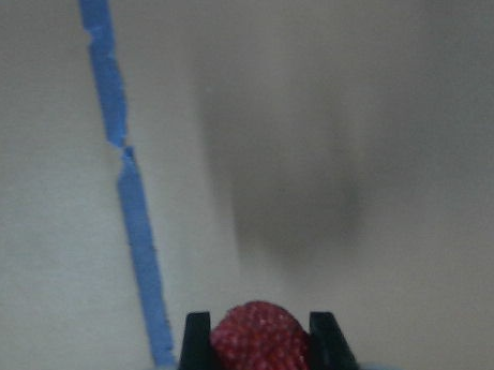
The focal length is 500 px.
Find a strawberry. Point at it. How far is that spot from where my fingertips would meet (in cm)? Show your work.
Where the fingertips would meet: pixel (260, 343), depth ≈ 16.0 cm
Strawberry: pixel (259, 342), depth ≈ 14.3 cm
Forward = object depth - fingertip depth = 14.3 - 16.0 = -1.7 cm
Right of the fingertips ≈ -0.1 cm
Down from the fingertips ≈ -0.7 cm
Straight-line distance = √(forward² + right² + down²) = √((-1.7)² + (-0.1)² + (-0.7)²) = 1.8 cm
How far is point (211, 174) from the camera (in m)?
0.184
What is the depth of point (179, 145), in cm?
18.1
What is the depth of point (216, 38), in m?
0.173
